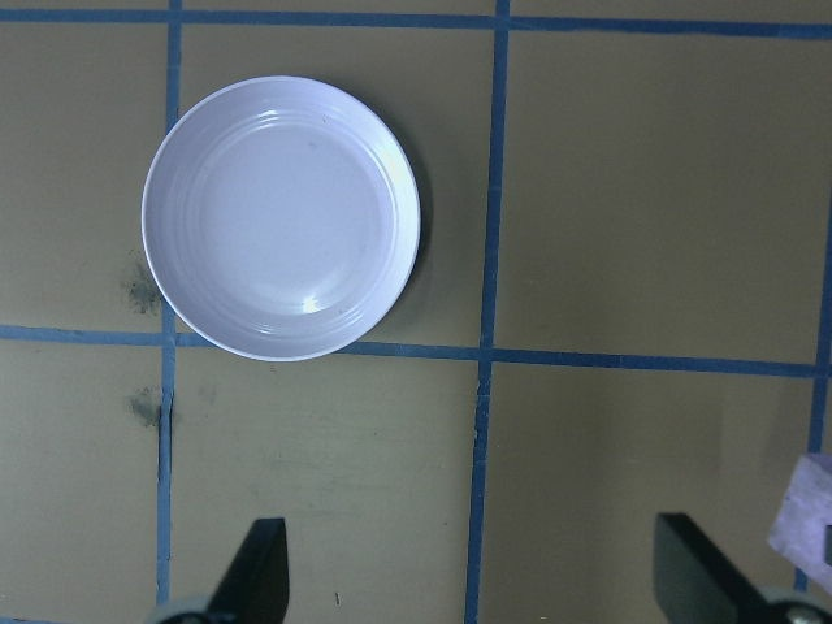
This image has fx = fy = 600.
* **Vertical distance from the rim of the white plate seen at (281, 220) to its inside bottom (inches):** 1
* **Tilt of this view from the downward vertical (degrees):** 5
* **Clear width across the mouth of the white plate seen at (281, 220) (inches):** 7
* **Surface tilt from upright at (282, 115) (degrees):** 65
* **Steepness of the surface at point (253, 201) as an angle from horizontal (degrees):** 4
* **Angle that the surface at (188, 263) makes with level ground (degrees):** 29
